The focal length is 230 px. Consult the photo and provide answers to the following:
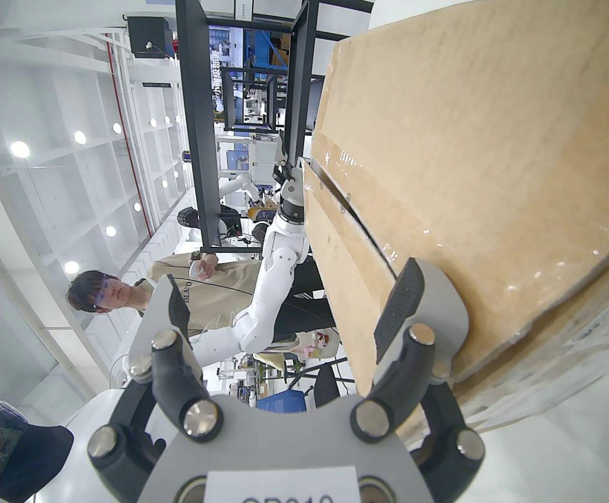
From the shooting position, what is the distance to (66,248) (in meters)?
3.10

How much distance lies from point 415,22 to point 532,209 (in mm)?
125

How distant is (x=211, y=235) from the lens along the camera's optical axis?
875 mm

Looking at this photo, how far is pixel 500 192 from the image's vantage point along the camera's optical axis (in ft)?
0.24

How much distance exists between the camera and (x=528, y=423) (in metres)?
0.19

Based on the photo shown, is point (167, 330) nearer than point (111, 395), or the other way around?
point (167, 330)

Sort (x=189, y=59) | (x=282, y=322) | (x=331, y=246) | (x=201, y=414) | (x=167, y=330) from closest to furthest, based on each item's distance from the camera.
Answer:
(x=201, y=414) → (x=167, y=330) → (x=331, y=246) → (x=189, y=59) → (x=282, y=322)

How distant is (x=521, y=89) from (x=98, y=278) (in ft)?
4.59

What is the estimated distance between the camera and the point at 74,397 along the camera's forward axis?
2732 mm

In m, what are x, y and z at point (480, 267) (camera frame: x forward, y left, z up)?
(0.081, -0.066, -0.007)

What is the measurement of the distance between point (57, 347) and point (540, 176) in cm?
410.0

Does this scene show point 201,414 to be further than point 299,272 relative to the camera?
No

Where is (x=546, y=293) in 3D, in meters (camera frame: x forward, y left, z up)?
(0.060, -0.070, -0.012)

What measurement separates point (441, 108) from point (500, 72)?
0.03m

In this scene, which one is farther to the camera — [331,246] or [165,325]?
[331,246]

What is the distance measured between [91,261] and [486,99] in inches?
195.90

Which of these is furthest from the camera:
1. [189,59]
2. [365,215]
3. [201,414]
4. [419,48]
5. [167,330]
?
[189,59]

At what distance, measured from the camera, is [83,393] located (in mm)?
2778

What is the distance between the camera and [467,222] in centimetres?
8.5

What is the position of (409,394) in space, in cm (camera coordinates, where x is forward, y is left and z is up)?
(6.1, -3.0, -4.0)

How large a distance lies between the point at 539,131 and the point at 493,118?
0.72 inches

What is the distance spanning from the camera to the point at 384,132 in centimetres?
13.9

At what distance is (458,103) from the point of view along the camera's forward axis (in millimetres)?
89
